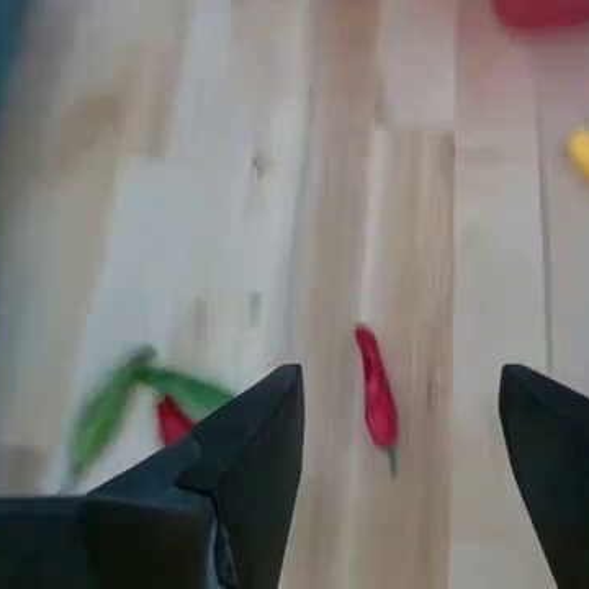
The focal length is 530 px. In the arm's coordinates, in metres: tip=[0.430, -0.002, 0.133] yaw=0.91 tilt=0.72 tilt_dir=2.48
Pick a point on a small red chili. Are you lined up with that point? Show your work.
Small red chili: pixel (375, 390)
Going straight down, the gripper lands at: (378, 452)
Error right in the picture ≈ -0.002 m
Error up in the picture ≈ 0.025 m
Picture right, in the arm's axes = (cos(yaw), sin(yaw)) = (cos(0.91), sin(0.91)) = (0.614, 0.790)
Picture up, in the arm's axes = (-sin(yaw), cos(yaw)) = (-0.790, 0.614)
Move = error right × picture right + error up × picture up = -0.002 × (0.614, 0.790) + 0.025 × (-0.790, 0.614) = (-0.021, 0.014) m
New position = tip + move = (0.430, -0.002) + (-0.021, 0.014) = (0.409, 0.012) m
Length of the move = √((-0.021)² + 0.014²) = 0.025 m
Lined up (within 0.02 m)? 0.025 ≥ 0.02, so no
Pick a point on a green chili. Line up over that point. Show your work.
Green chili: pixel (107, 409)
Going straight down, the gripper lands at: (378, 452)
Error right in the picture ≈ -0.120 m
Error up in the picture ≈ 0.018 m
Picture right, in the arm's axes = (cos(yaw), sin(yaw)) = (cos(0.91), sin(0.91)) = (0.614, 0.790)
Picture up, in the arm's axes = (-sin(yaw), cos(yaw)) = (-0.790, 0.614)
Move = error right × picture right + error up × picture up = -0.120 × (0.614, 0.790) + 0.018 × (-0.790, 0.614) = (-0.088, -0.084) m
New position = tip + move = (0.430, -0.002) + (-0.088, -0.084) = (0.342, -0.086) m
Length of the move = √((-0.088)² + (-0.084)²) = 0.122 m
Lined up before moving (within 0.02 m)? 0.122 ≥ 0.02, so no
